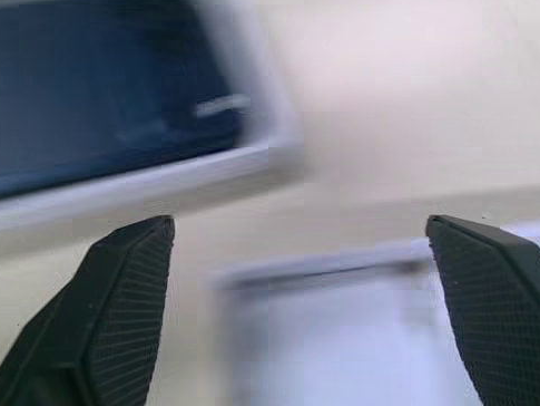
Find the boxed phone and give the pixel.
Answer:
(57, 89)

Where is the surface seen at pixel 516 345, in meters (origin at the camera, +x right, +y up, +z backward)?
(0.038, -0.022, -0.069)

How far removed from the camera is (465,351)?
85 mm

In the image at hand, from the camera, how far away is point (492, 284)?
0.246 ft

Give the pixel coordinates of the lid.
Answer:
(359, 356)

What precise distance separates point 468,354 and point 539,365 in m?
0.02

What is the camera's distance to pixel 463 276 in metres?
0.09

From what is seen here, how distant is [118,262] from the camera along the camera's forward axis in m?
0.07

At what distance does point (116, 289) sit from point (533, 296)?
63 mm

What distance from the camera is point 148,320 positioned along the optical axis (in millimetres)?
80

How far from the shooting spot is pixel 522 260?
0.236 feet

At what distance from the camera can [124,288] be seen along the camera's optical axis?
6.9 centimetres

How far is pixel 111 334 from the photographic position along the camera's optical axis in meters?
0.06

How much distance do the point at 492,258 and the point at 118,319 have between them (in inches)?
2.46

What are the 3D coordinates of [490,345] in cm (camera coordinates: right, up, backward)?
(3.8, -2.5, -7.6)
